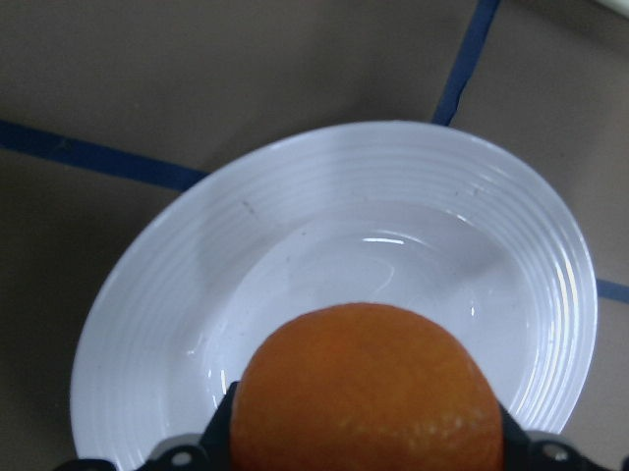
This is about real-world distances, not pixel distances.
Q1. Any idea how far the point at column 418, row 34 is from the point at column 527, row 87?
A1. about 5.9 centimeters

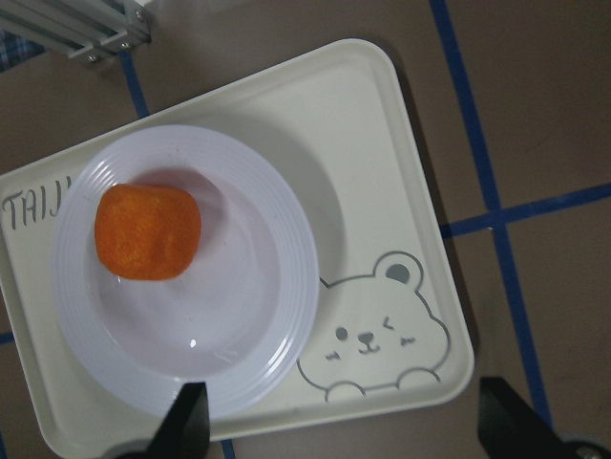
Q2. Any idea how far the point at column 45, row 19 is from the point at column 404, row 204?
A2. about 27.4 centimeters

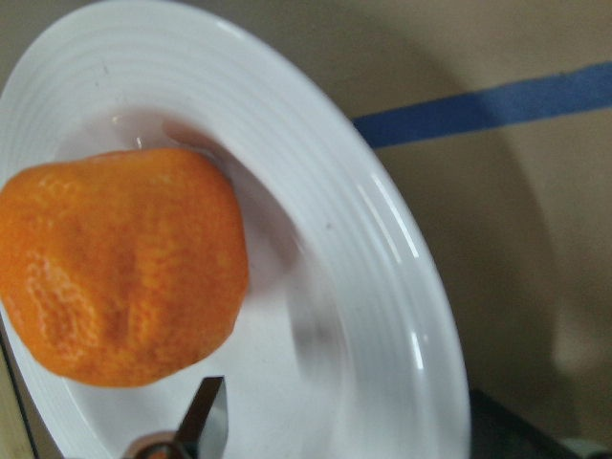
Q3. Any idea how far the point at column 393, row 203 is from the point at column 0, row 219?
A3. about 10.3 centimeters

